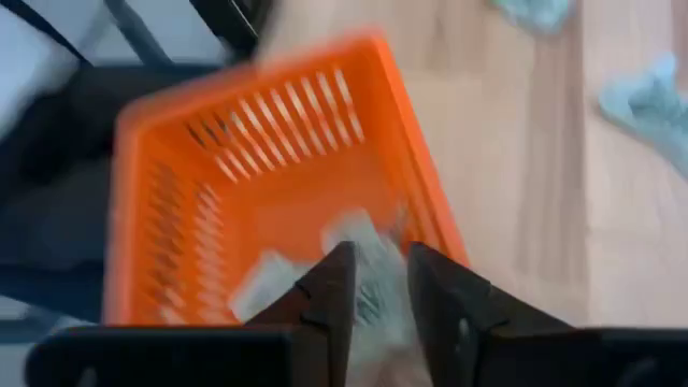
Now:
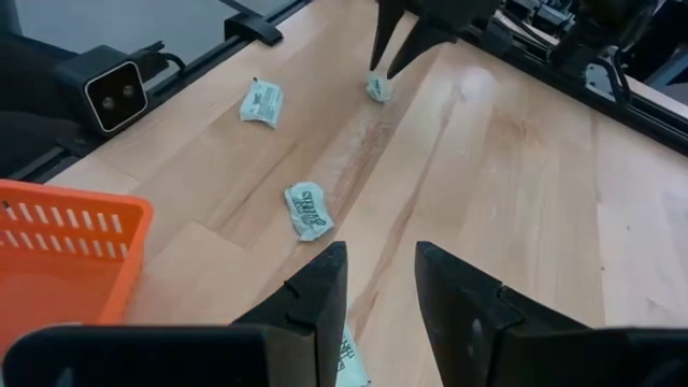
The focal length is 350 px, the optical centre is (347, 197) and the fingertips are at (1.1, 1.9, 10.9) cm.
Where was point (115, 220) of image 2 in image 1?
[340, 82]
